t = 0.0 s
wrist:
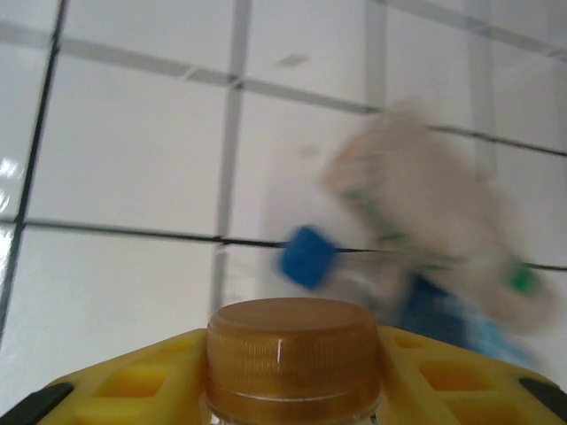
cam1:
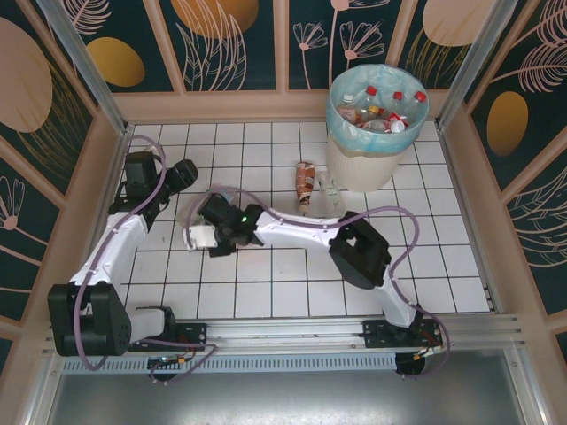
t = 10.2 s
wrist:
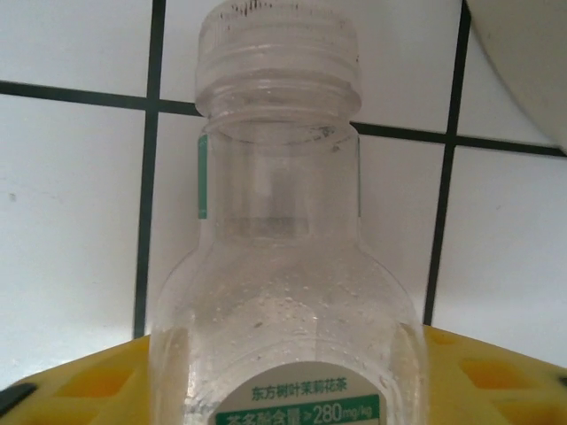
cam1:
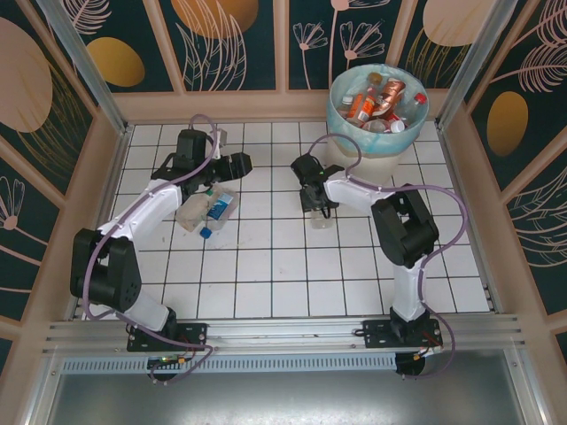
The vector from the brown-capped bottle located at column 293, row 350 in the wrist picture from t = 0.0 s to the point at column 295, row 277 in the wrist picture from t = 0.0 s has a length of 4.2 inches.
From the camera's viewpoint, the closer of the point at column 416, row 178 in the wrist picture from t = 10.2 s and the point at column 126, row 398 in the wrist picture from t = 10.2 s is the point at column 126, row 398 in the wrist picture from t = 10.2 s.
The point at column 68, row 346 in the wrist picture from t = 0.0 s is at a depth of 6.7 inches.
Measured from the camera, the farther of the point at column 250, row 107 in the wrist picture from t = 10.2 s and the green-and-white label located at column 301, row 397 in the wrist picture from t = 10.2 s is the point at column 250, row 107 in the wrist picture from t = 10.2 s.
